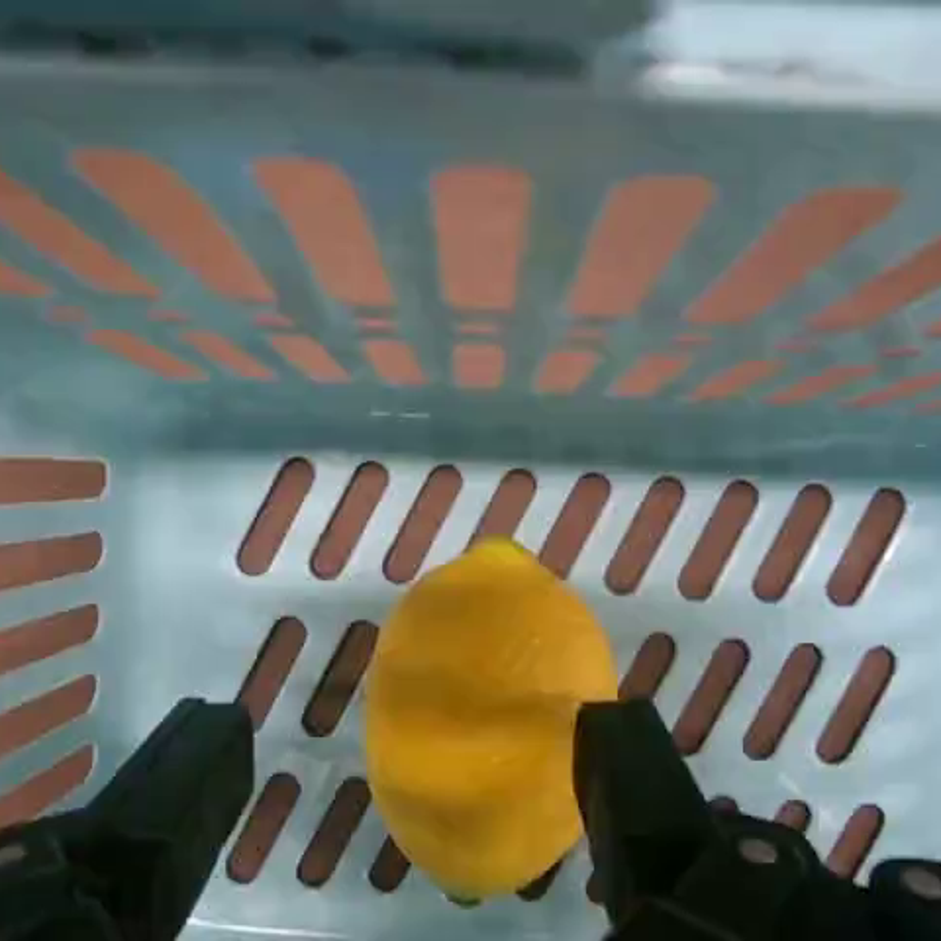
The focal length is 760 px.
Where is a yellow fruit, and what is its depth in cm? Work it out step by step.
Position in the image: (481, 714)
Opposite edges: (439, 886), (525, 552)
Apparent size = sqrt((525 - 439)^2 + (886 - 552)^2) = 345 px
Physical size ≈ 8.2 cm
Distance = focal length * physical size / apparent size = 760 * 8.2 / 345 = 18.1 cm
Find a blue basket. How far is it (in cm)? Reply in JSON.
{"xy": [618, 491], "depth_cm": 22.4}
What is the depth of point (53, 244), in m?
0.102
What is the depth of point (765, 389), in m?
0.179
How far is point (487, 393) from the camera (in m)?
0.201
